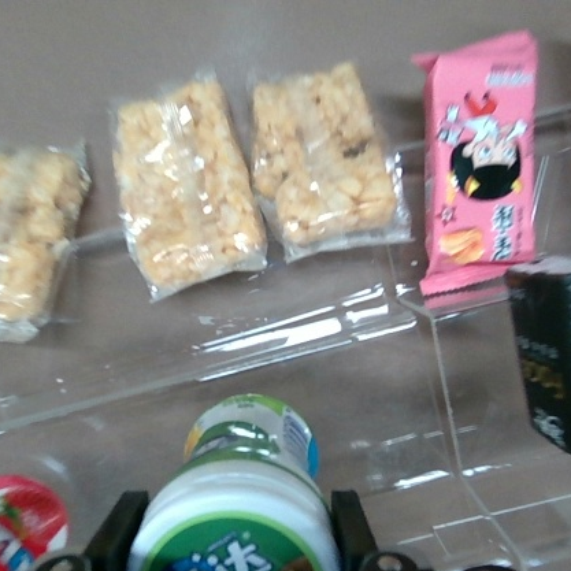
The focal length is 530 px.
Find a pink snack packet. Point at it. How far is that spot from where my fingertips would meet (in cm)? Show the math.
Where the fingertips would meet: at (244, 510), depth ≈ 15.5 cm
Pink snack packet: at (479, 92), depth ≈ 24.4 cm
Ahead = object depth - fingertip depth = 24.4 - 15.5 = 8.9 cm
Right of the fingertips ≈ 10.4 cm
Down from the fingertips ≈ -16.4 cm
Distance = sqrt(ahead^2 + right^2 + down^2) = sqrt(8.9^2 + 10.4^2 + (-16.4)^2) = 21.4 cm
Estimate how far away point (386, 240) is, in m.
0.267
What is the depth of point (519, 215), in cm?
25.0
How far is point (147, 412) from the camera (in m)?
0.328
